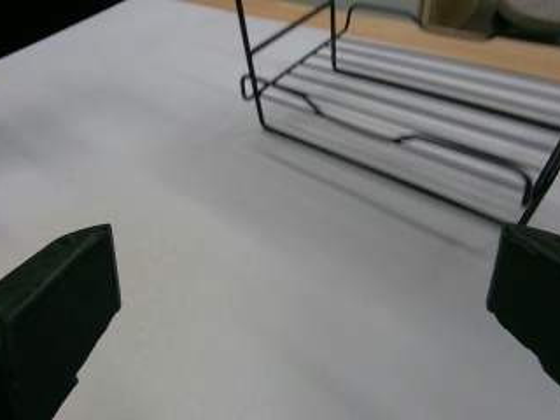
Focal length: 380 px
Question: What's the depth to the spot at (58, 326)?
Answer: 6.6 cm.

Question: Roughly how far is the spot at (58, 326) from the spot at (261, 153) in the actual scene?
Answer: Close to 24.2 cm.

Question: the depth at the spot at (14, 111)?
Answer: Approximately 39.5 cm.

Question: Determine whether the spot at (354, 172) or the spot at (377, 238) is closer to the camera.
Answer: It's the spot at (377, 238).

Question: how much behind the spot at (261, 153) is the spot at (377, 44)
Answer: I'd say 9.7 cm.

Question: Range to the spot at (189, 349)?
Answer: About 19.5 cm from the camera.

